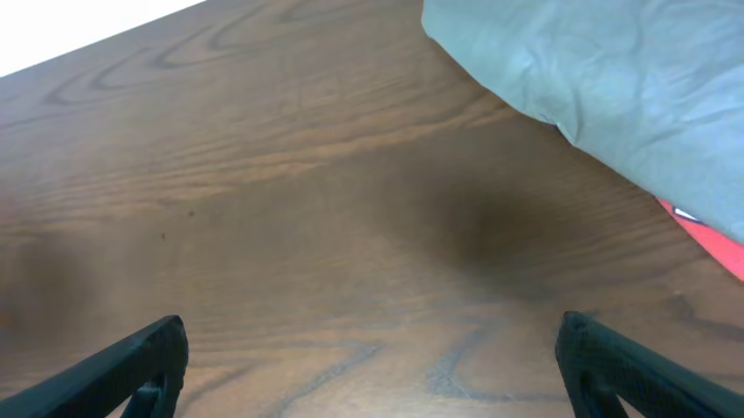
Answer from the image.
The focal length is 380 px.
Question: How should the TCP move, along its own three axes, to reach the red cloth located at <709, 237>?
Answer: right by 23.6 cm; down by 5.6 cm; forward by 15.8 cm

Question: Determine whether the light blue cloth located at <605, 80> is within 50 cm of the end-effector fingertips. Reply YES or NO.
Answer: YES

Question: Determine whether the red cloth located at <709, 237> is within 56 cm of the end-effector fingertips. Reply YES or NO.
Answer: YES

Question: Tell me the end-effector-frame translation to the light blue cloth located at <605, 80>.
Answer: right by 18.7 cm; up by 3.9 cm; forward by 24.3 cm

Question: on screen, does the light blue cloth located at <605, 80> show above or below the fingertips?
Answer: above

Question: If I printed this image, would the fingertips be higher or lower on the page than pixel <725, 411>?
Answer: higher

